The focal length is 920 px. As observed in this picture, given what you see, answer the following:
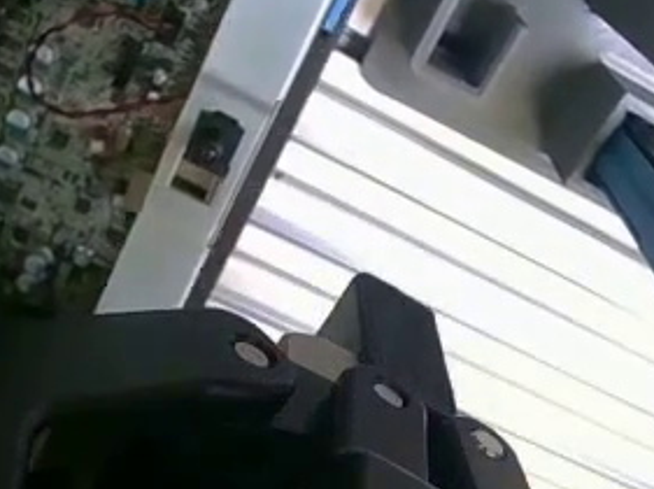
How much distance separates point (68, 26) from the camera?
1.081 feet

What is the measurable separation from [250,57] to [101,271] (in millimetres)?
206

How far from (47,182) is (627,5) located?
8.45 inches

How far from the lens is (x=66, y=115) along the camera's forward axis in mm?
341

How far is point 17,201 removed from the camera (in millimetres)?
358

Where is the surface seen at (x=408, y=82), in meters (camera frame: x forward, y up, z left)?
(0.355, 0.060, -0.031)

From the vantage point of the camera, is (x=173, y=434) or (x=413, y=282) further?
(x=413, y=282)

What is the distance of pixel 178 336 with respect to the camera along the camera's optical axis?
10.7 centimetres

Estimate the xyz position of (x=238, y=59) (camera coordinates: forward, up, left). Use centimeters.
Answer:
(18.4, 3.5, 1.7)

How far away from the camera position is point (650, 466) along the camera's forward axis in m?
0.43

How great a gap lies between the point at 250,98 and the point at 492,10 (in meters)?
0.16

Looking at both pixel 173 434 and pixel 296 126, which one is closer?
pixel 173 434

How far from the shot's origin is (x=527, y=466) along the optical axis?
1.423ft

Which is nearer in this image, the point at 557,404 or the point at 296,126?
the point at 296,126

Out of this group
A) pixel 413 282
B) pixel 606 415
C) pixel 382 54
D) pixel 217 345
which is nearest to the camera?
pixel 217 345

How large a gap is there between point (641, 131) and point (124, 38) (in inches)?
7.09

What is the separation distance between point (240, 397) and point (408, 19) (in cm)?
26.3

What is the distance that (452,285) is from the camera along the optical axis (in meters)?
0.39

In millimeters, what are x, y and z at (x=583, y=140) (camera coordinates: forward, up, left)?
(327, 36, -90)

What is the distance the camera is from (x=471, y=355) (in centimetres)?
40.8

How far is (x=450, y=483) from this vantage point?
11.3 cm

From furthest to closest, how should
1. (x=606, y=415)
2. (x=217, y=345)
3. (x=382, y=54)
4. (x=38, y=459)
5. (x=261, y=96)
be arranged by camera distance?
(x=606, y=415) → (x=382, y=54) → (x=261, y=96) → (x=217, y=345) → (x=38, y=459)

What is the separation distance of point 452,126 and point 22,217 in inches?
6.67
